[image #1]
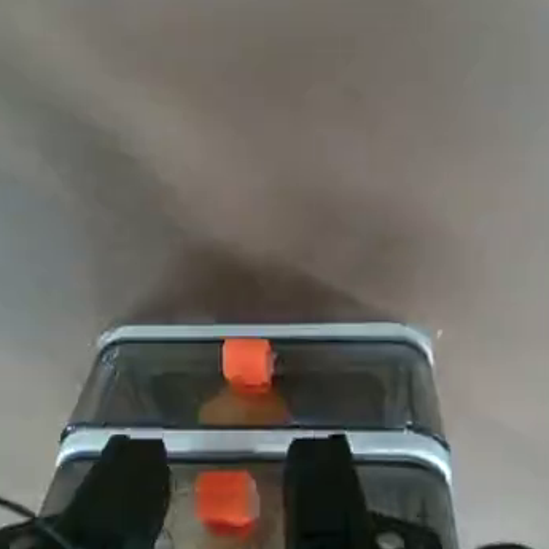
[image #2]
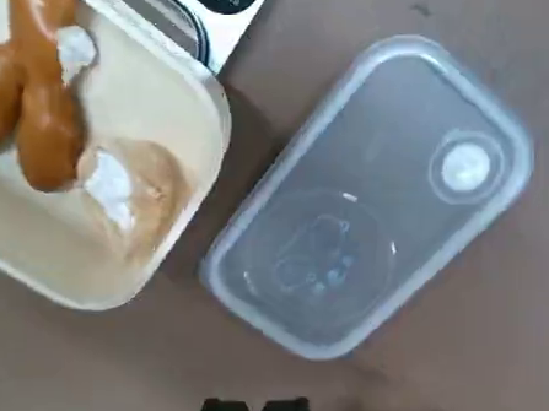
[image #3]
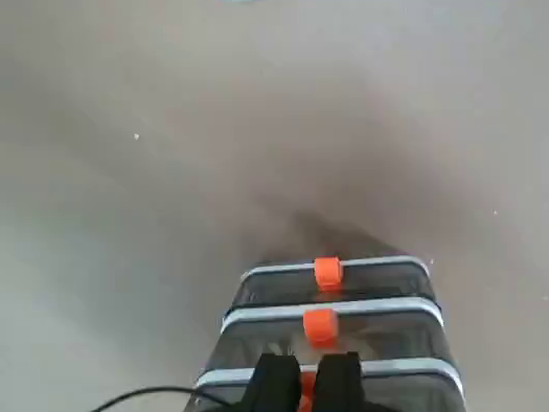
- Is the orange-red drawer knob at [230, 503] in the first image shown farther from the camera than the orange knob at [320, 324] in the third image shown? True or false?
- False.
